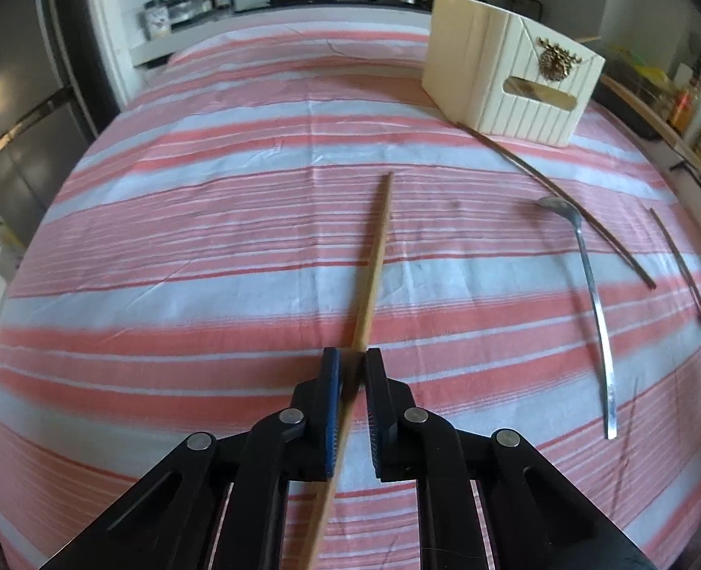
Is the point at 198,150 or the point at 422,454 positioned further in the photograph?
the point at 198,150

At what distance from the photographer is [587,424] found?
0.11m

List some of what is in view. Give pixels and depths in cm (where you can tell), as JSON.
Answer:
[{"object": "white ribbed utensil box", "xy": [510, 89], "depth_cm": 19.3}, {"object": "thin dark stick", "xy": [684, 271]}, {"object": "fridge", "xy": [11, 96]}, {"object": "light wooden chopstick", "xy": [374, 262], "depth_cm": 15.4}, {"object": "dark chopstick", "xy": [559, 192], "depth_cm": 19.8}, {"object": "metal spoon", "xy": [590, 295], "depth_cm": 14.9}]

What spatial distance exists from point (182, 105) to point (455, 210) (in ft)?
1.04

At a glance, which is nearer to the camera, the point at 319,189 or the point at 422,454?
the point at 422,454

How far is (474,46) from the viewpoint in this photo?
17.1 centimetres

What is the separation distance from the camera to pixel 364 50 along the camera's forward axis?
0.36 meters

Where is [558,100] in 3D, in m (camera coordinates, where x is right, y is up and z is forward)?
(0.201, 0.176, 0.194)

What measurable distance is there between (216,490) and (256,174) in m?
0.19

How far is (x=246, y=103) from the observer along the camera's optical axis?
0.819 ft

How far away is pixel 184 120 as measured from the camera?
0.24 meters

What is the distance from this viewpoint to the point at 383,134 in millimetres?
220

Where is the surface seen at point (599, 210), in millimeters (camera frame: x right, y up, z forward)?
(227, 67, 196)

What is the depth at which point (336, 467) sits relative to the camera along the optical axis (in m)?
0.10

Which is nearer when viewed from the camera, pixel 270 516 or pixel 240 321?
pixel 270 516

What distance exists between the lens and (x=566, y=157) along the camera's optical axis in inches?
9.22

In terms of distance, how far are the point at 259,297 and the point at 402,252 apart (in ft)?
0.26

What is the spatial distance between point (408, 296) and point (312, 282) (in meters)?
0.05
